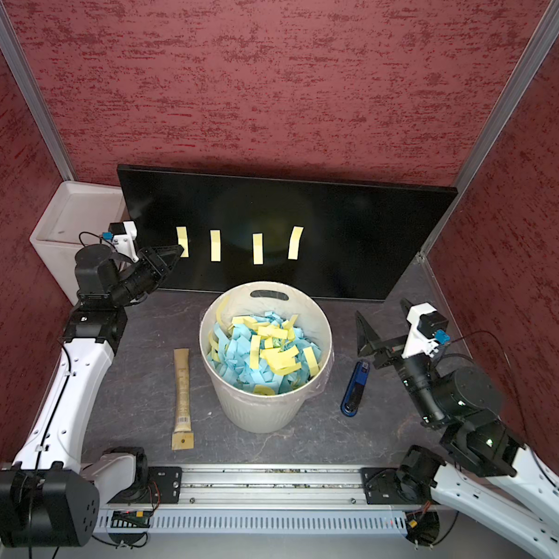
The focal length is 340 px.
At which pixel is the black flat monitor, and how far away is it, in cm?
(332, 235), 123.6 cm
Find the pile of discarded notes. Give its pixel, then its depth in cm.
(265, 353), 70.2 cm
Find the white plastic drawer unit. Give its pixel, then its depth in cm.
(77, 217), 98.8 cm
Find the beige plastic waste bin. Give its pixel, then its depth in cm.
(253, 412), 68.7 cm
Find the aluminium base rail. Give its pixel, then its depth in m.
(220, 487), 0.768 m
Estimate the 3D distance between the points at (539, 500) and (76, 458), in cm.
61.7
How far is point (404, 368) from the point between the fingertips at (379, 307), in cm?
12.0
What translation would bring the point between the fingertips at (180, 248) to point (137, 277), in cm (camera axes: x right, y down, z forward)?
-6.0, 6.1, -9.7
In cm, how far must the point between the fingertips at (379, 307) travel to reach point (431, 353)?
13.1
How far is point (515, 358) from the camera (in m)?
0.848
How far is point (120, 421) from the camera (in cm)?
84.7
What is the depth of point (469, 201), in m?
1.027
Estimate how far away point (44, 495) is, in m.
0.372
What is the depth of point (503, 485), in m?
0.480
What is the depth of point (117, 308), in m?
0.567
